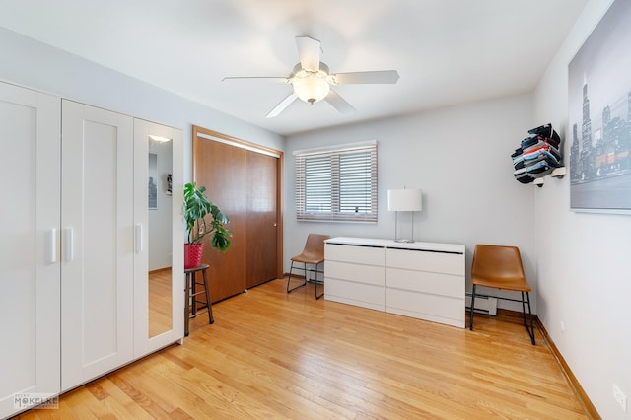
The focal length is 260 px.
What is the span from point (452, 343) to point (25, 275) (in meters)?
3.29

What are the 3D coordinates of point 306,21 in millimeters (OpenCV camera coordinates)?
(-63, -1277, 1749)

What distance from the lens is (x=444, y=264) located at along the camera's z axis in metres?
2.86

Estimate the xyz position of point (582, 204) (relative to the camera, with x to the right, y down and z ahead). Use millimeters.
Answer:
(1687, -34, 1636)

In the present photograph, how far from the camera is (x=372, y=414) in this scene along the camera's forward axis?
1.59m

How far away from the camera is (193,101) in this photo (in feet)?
10.3

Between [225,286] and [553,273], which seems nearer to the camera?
[553,273]

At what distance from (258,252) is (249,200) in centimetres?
87

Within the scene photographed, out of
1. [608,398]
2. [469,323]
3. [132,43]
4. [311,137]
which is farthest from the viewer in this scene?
[311,137]

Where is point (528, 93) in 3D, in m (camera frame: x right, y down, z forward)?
(2.40, -1.31, 2.91)

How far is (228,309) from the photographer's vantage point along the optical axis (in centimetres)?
325

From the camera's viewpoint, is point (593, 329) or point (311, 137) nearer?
point (593, 329)

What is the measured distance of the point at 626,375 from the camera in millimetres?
1258

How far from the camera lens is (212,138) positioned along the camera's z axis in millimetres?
3389

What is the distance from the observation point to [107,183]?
193 centimetres

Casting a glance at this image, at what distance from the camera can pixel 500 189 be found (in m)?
3.04

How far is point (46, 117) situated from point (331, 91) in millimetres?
1967

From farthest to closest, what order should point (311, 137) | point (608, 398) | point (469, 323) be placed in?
1. point (311, 137)
2. point (469, 323)
3. point (608, 398)

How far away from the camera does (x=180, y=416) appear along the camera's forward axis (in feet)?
5.21

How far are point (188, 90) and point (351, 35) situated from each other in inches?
75.3

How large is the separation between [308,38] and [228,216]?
2629mm

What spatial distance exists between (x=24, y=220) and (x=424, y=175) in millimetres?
3812

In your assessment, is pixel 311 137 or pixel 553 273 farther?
pixel 311 137
